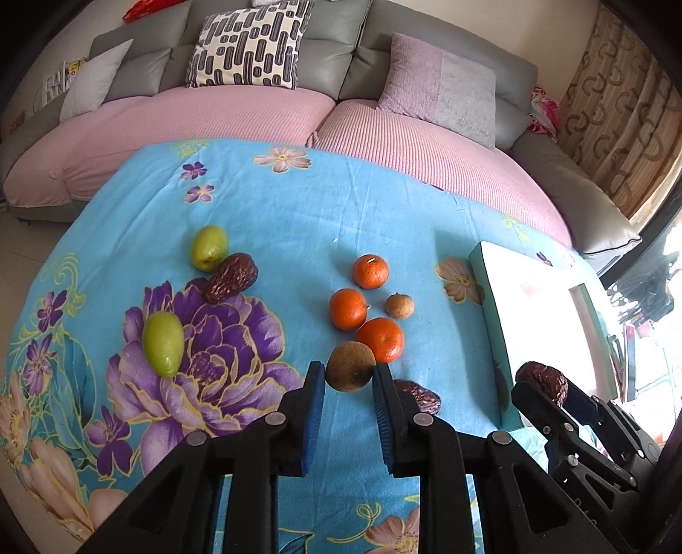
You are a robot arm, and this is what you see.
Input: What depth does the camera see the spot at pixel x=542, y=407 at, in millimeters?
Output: 110 mm
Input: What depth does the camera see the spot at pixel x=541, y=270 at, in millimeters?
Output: 331 mm
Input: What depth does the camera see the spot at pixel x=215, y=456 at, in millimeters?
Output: 61 mm
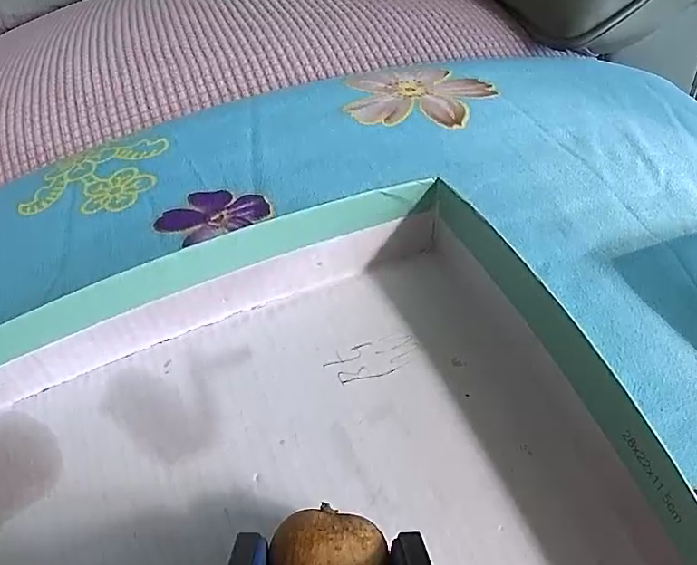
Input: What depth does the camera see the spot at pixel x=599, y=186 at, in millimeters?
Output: 227 mm
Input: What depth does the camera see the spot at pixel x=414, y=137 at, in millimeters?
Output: 257 mm
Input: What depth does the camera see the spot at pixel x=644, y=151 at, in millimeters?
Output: 250 mm
